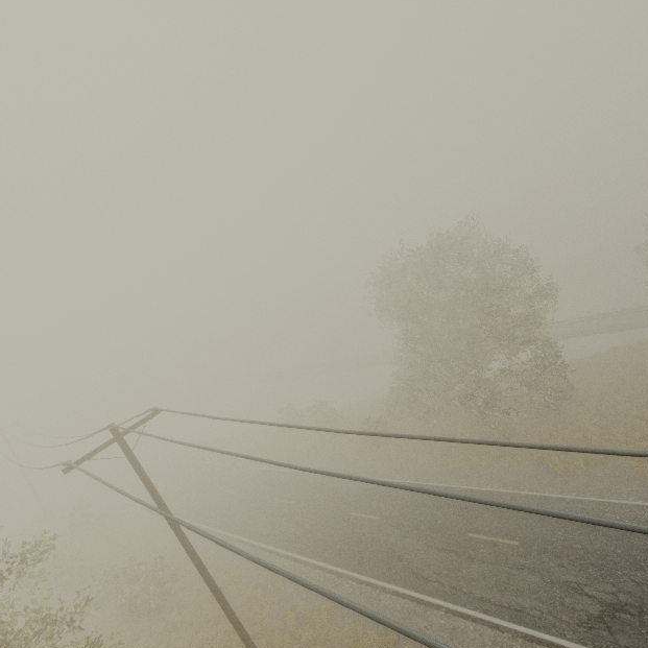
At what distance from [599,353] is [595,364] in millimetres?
3627

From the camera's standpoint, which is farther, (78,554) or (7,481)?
(7,481)

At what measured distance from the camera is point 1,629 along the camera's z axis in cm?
933

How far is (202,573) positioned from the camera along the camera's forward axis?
36.4ft

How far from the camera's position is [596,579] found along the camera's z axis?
12.4 m

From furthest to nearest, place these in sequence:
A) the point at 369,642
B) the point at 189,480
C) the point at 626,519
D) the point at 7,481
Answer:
1. the point at 7,481
2. the point at 189,480
3. the point at 626,519
4. the point at 369,642

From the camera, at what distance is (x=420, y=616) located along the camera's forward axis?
13651mm

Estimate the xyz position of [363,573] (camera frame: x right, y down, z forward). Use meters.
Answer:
(1.97, 12.39, 16.42)

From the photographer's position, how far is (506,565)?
1418cm

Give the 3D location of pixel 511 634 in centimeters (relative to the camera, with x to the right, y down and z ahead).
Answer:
(675, 1119, 1185)

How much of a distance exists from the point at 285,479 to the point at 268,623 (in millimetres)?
12380

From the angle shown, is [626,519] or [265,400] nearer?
[626,519]

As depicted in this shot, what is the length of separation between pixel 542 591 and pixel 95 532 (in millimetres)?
33781

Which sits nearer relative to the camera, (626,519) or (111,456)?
(626,519)

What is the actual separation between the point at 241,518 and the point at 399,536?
41.9ft

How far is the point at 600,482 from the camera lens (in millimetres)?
16927

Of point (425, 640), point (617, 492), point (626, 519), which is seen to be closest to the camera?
point (425, 640)

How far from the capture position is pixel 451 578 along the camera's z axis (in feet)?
47.6
